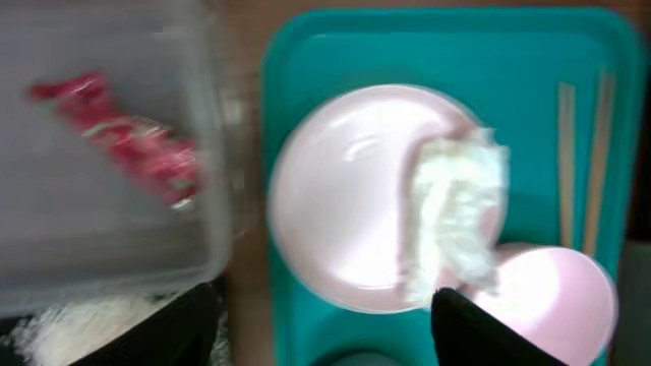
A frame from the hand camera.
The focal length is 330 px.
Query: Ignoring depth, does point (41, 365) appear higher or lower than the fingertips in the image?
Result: Lower.
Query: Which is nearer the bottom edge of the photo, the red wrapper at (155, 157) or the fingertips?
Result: The fingertips.
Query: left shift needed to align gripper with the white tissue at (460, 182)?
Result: No.
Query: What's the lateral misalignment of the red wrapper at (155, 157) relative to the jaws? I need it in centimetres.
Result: 11.5cm left.
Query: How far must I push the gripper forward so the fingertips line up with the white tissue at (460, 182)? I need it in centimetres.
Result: Roughly 15.3cm.
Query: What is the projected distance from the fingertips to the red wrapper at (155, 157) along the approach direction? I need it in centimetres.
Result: Roughly 13.6cm.
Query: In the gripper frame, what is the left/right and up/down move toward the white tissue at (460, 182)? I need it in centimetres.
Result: 10.1cm right; 3.6cm down.
